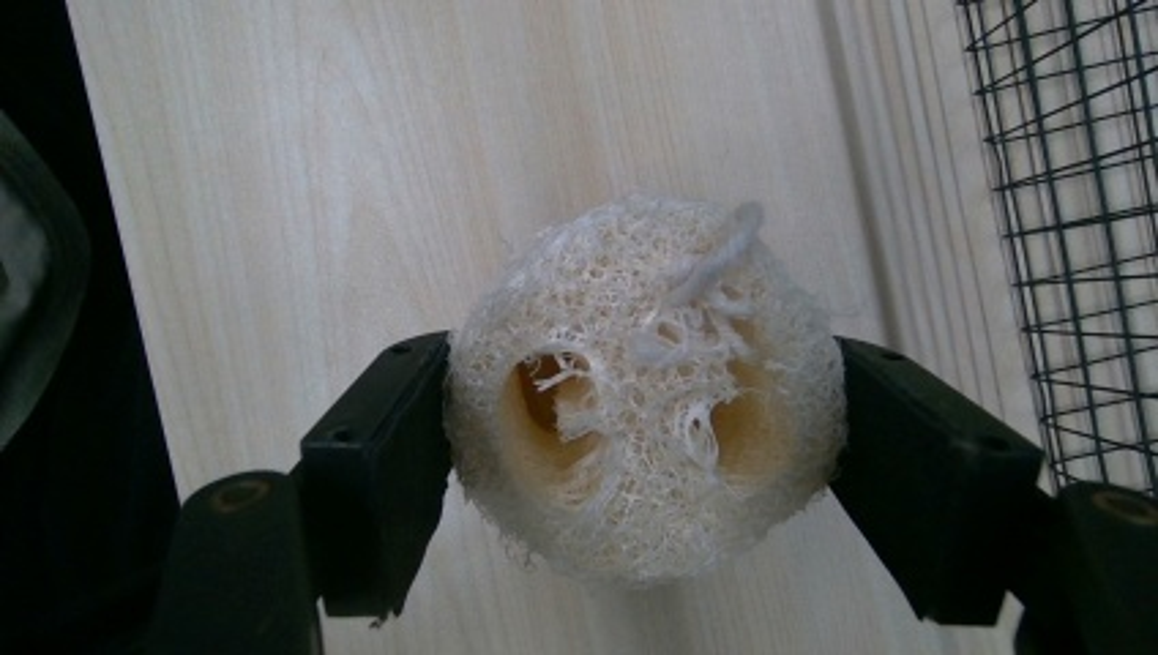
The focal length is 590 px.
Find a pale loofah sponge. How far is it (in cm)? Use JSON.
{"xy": [645, 405], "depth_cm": 8.1}
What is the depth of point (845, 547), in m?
0.17
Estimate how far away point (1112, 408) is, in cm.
16.6
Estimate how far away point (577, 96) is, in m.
0.16
